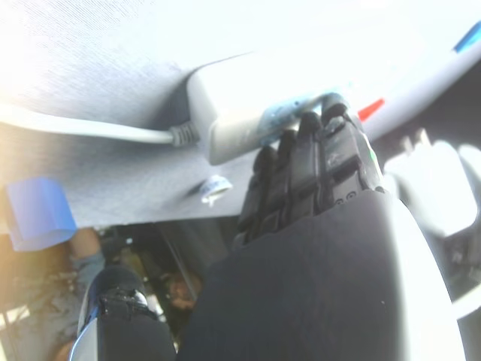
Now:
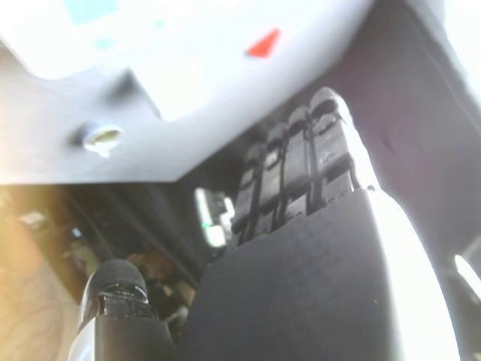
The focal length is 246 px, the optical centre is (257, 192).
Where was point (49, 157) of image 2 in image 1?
[166, 204]
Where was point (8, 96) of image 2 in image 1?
[167, 166]
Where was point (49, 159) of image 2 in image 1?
[166, 205]
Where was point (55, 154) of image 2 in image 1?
[172, 202]
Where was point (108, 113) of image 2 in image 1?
[224, 172]
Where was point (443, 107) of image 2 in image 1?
out of view
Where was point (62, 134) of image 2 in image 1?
[185, 188]
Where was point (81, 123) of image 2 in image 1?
[202, 180]
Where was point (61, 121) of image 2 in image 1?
[190, 179]
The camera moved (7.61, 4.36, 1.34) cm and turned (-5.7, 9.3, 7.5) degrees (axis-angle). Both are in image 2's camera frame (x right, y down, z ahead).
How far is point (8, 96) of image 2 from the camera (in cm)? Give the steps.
Same point in image 1: (167, 166)
Lens distortion: too large to triangulate
Depth by eye ≈ 18.6 cm
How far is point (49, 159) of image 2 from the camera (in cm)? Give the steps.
Same point in image 1: (166, 205)
Lens distortion: small
Corrected for the turn = (166, 205) rotated by (5.7, -9.3, -7.5) degrees = (119, 196)
Disparity in x = 119 - 49 = 70 px
Pixels from centre = 119 - 257 = -138 px
Depth = (focal length · move right - pixels from centre · move ahead) / disparity = (246 · 7.61 - (-138) · 1.34) / 70 = (1872.06 - (-184.92)) / 70 = 2056.98 / 70 = 29.4 cm
